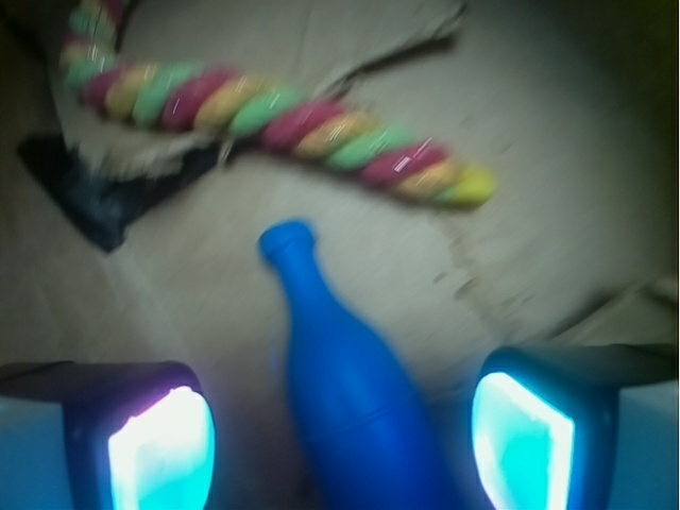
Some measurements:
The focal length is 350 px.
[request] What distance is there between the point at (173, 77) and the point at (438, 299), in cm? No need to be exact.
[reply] 10cm
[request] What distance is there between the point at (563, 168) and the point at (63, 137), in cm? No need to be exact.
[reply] 17cm
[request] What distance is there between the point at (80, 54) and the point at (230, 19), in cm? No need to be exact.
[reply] 5cm
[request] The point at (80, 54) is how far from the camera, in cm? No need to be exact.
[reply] 11cm
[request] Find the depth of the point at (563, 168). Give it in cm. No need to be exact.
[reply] 10cm
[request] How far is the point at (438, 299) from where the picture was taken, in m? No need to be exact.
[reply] 0.11m
